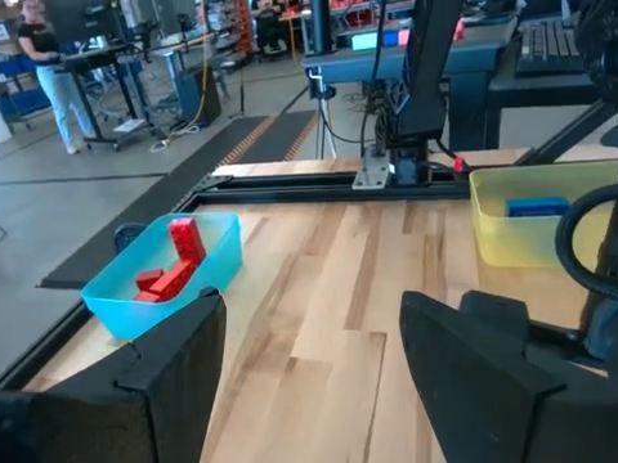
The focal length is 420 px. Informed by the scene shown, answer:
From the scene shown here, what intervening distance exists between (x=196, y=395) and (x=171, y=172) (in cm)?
319.5

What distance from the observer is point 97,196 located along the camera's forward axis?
3.013 m

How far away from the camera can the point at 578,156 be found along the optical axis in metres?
0.656

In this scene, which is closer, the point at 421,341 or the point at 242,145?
the point at 421,341

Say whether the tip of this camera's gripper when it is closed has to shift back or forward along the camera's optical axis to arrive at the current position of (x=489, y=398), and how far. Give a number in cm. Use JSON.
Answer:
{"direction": "back", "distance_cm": 3.8}

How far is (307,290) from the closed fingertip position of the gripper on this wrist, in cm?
38.1

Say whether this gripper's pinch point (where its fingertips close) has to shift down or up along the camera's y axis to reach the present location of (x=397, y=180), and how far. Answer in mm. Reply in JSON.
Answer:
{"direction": "up", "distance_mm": 98}

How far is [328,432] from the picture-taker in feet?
1.082

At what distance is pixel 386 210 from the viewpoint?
62.1 centimetres

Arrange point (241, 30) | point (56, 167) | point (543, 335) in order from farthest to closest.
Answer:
point (241, 30), point (56, 167), point (543, 335)

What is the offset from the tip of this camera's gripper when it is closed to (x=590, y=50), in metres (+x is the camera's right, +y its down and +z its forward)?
(0.143, -0.113, 0.116)

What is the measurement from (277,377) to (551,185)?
1.351 feet

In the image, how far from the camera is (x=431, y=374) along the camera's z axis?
9.0cm

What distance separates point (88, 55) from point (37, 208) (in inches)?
56.73

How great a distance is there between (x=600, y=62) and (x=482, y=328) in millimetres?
201

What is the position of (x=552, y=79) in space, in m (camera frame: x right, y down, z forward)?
(0.463, -0.291, 0.829)

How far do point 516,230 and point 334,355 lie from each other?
23.0 centimetres

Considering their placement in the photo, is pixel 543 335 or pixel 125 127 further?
pixel 125 127

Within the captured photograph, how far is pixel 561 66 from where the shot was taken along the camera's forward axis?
827mm

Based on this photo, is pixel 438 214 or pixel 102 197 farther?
pixel 102 197

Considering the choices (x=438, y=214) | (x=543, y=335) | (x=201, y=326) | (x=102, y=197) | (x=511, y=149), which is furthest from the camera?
(x=102, y=197)

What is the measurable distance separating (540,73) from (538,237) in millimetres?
555

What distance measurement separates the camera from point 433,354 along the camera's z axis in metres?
0.090

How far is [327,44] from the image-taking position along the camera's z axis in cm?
102.6

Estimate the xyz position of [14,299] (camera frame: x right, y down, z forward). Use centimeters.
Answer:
(-152.4, 35.0, 202.9)

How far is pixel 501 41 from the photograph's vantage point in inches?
33.35

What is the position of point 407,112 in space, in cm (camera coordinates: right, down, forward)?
(12.6, -15.4, 55.2)
